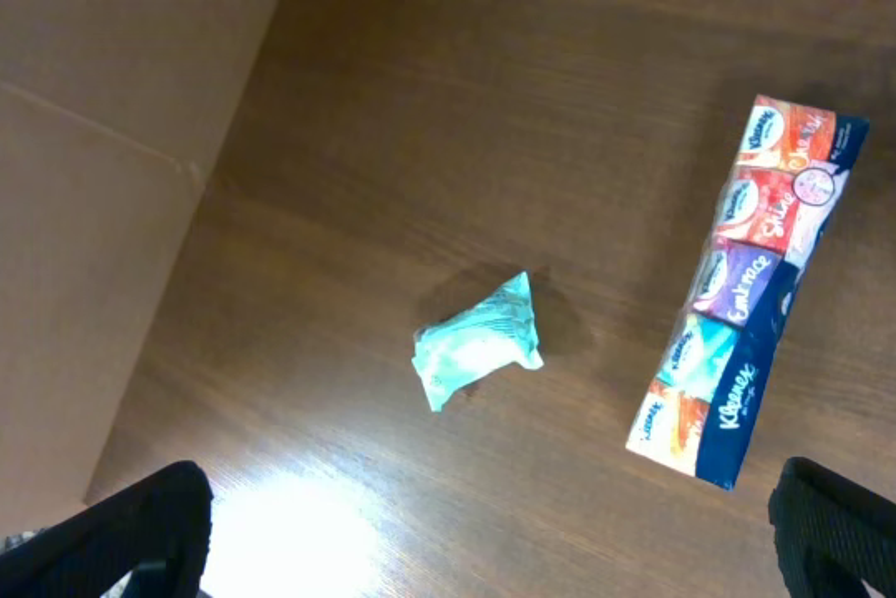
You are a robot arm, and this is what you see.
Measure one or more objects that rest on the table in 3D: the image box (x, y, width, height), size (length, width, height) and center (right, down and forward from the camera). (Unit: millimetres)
light blue plastic wrapper: [411, 272, 132, 140]; [111, 76, 45]; [26, 36, 450] mm

